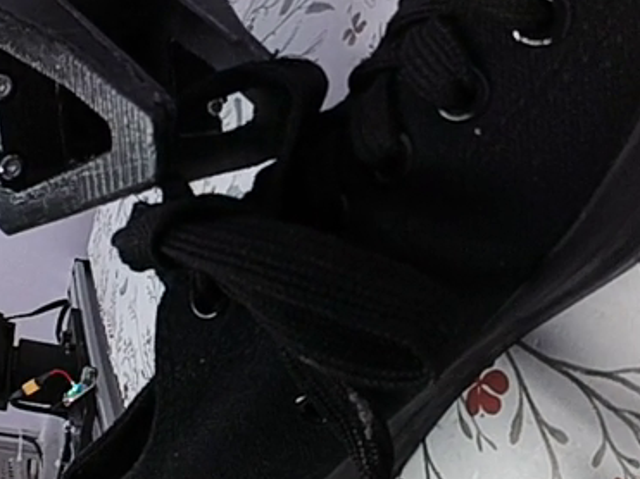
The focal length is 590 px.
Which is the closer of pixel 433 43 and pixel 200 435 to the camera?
pixel 433 43

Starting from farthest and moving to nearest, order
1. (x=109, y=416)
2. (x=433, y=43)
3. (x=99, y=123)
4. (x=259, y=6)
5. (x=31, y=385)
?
(x=31, y=385) > (x=109, y=416) > (x=259, y=6) > (x=99, y=123) > (x=433, y=43)

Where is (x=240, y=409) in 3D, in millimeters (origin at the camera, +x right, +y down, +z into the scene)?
(-17, 35, 117)

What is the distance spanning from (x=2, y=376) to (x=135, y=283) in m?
0.199

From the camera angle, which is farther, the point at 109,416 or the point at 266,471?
the point at 109,416

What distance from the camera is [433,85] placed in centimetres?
8.7

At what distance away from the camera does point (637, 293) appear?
100 mm

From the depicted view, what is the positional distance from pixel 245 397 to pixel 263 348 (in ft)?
0.039

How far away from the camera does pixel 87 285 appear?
0.634m

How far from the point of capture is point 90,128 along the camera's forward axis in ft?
0.478

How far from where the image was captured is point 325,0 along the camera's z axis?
0.812ft

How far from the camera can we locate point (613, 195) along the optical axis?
0.082 meters

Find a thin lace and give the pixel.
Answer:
(368,428)

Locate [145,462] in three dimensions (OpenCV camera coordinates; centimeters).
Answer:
(-4.2, 5.3, 13.1)

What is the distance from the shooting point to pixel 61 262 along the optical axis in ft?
2.414

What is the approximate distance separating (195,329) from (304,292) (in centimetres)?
3.8

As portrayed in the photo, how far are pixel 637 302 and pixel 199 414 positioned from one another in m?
0.092

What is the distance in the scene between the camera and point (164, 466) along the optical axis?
5.06 inches
